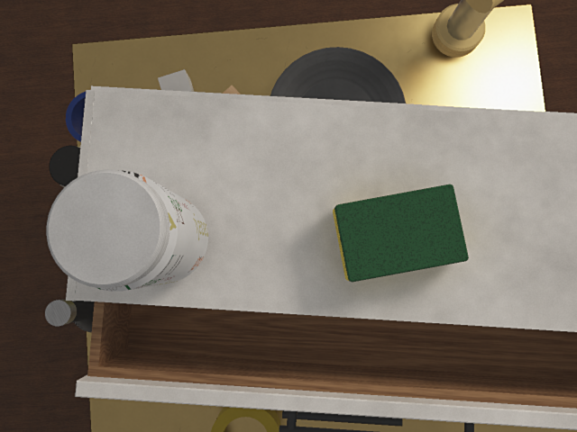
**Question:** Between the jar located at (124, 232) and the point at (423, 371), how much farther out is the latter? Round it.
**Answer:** Estimated 21 centimetres.

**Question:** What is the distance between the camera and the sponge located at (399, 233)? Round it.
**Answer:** It's about 37 centimetres away.

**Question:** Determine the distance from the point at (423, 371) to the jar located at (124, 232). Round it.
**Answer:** I'd say 32 centimetres.

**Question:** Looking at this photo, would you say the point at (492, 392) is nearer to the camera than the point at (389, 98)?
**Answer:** yes

